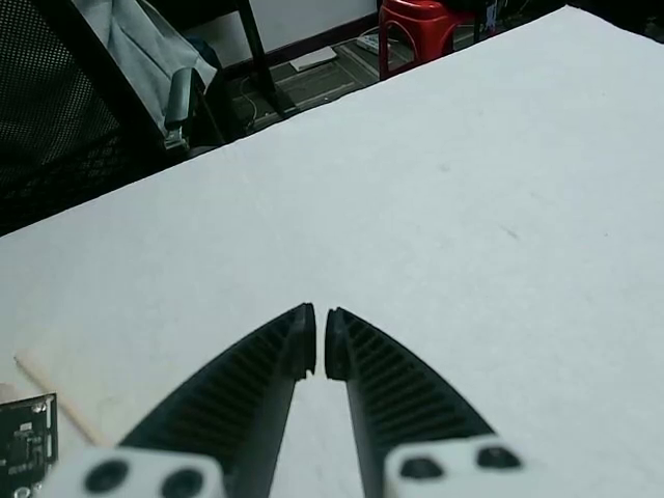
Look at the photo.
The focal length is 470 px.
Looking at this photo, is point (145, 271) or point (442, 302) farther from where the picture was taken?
Point (145, 271).
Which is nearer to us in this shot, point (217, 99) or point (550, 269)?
Point (550, 269).
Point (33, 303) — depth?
33.5 centimeters.
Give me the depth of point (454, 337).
26.2 centimeters.
